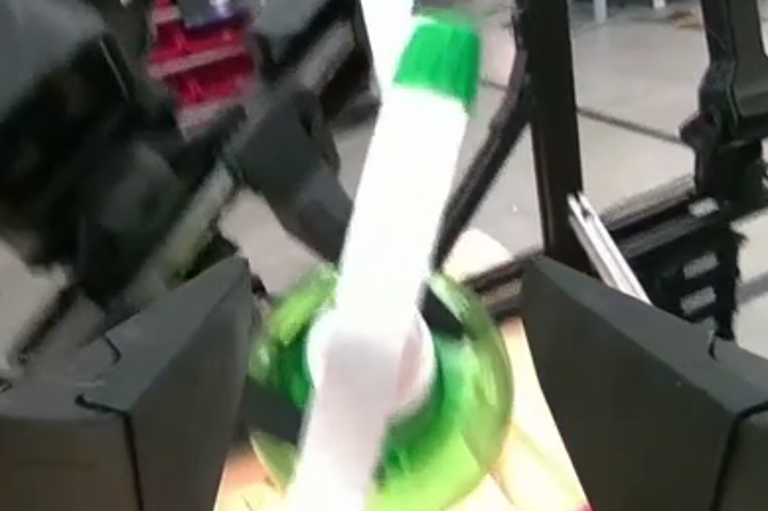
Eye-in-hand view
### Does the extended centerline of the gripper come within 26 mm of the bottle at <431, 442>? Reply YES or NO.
NO

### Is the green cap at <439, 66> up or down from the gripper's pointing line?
up

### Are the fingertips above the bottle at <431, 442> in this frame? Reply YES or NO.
YES

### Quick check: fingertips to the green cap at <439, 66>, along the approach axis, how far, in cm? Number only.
1.1

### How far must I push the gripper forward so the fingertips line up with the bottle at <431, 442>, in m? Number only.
0.034

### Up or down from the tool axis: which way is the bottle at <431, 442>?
down

